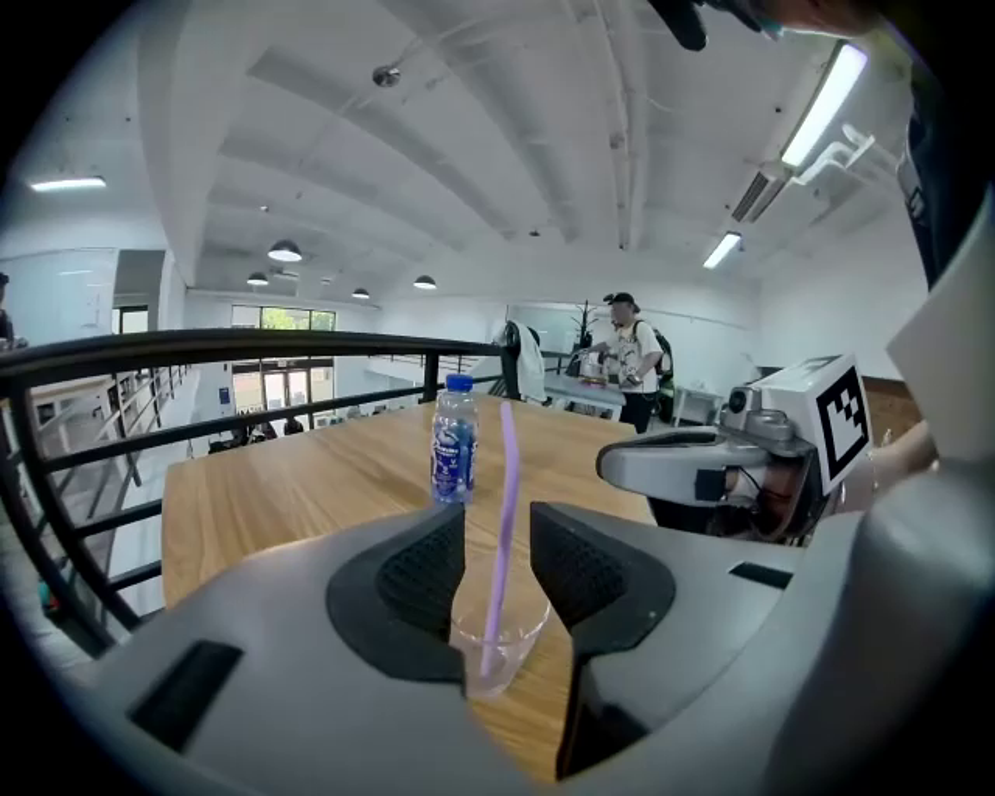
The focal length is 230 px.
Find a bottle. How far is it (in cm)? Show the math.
Position in the image: (457, 423)
Edge pixels: (433, 436), (476, 440)
Span in the image = sqrt((476 - 433)**2 + (440 - 436)**2) = 43 px
True span ~ 6.4 cm
Depth = focal length * true span / span in the image = 230 * 6.4 / 43 = 34.2 cm
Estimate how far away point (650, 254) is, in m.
4.01
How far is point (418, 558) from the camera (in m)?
0.07
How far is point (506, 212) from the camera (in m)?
4.09
